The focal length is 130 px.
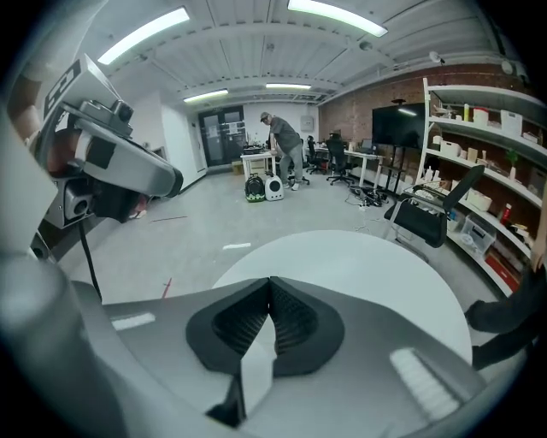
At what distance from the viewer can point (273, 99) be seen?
405.1 centimetres

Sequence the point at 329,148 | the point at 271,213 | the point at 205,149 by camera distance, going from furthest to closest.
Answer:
the point at 205,149 → the point at 329,148 → the point at 271,213

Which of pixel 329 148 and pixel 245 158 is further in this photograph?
pixel 329 148

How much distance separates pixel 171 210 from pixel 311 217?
2.67 metres

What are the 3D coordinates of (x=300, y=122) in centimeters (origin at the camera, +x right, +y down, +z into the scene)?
(118.2, -388.0, 467.9)

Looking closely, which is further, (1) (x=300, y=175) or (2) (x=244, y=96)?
(2) (x=244, y=96)

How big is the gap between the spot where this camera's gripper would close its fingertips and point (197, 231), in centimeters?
180.3

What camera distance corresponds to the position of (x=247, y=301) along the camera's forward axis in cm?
7.7

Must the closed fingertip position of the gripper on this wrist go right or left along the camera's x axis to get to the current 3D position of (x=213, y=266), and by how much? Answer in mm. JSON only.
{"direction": "left", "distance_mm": 535}

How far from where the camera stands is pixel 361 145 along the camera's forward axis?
8.622 ft

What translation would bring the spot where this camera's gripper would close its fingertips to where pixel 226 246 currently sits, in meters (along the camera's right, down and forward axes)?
(-0.476, 0.281, 1.216)

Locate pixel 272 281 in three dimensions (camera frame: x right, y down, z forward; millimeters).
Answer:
(0, 53, 98)

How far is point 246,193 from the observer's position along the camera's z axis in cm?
229.1

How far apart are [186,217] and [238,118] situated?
4779 mm

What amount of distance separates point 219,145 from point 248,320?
6.19 m

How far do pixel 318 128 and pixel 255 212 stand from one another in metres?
5.23

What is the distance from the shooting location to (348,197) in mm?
2225

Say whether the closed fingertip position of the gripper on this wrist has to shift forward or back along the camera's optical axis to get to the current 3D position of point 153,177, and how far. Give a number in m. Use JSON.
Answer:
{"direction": "back", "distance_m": 0.034}

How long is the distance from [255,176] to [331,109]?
4.42m

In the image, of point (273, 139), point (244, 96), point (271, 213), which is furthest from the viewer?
point (244, 96)

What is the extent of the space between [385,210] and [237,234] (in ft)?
7.56

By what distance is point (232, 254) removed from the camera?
4.018 ft

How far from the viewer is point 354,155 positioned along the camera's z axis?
8.269ft

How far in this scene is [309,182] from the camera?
3.11 meters

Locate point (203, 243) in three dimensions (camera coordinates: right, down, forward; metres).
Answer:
(-0.793, 0.323, 1.387)

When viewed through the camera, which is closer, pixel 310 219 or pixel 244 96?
pixel 310 219

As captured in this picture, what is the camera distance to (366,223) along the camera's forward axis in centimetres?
147.3
